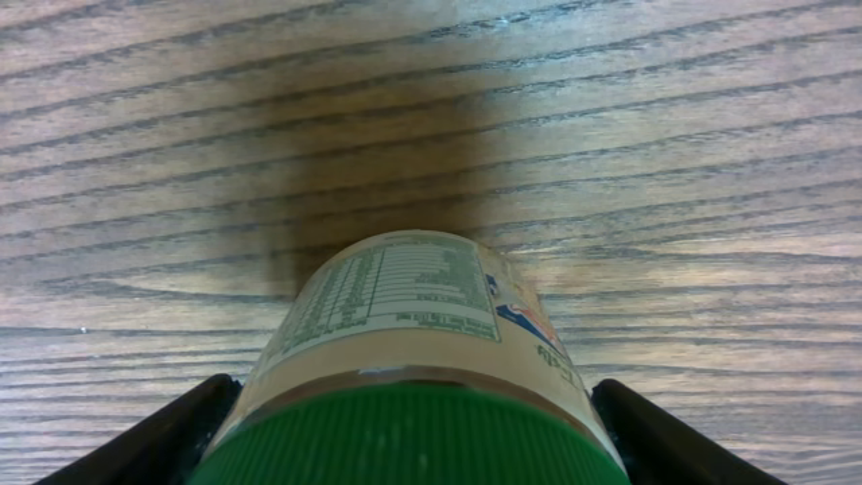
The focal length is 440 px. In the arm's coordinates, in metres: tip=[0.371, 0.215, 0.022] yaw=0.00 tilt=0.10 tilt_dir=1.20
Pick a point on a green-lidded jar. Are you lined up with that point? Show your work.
Green-lidded jar: pixel (414, 385)
Where the gripper would land: (423, 335)
Error right in the picture ≈ -0.003 m
Error up in the picture ≈ 0.026 m (measured parallel to the ground, though from here the point appears below the landing spot)
Picture right, in the arm's axes = (cos(yaw), sin(yaw)) = (cos(0.00), sin(0.00)) = (1.000, 0.000)
Picture up, in the arm's axes = (-sin(yaw), cos(yaw)) = (0.000, 1.000)
Move = error right × picture right + error up × picture up = -0.003 × (1.000, 0.000) + 0.026 × (0.000, 1.000) = (-0.003, 0.026) m
Goal = tip + move = (0.371, 0.215) + (-0.003, 0.026) = (0.368, 0.241) m
Distance to move = √((-0.003)² + 0.026²) = 0.026 m
Lined up (within 0.02 m)? 0.026 ≥ 0.02, so no
